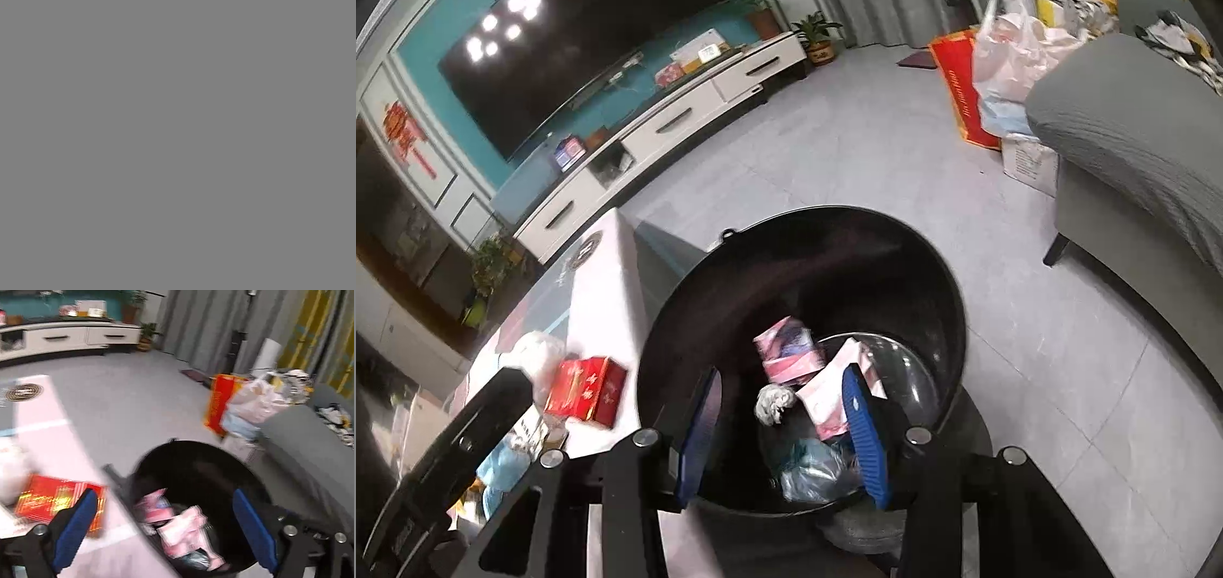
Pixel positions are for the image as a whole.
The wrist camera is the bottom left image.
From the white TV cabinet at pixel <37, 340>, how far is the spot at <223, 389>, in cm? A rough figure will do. ~155 centimeters.
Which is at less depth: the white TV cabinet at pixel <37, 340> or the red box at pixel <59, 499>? The red box.
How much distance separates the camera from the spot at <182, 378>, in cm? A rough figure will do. ~186 centimeters.
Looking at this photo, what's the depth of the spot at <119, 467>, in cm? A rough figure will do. ~79 centimeters.
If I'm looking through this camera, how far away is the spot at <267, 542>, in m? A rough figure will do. ~0.07 meters.
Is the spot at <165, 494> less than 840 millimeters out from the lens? Yes.
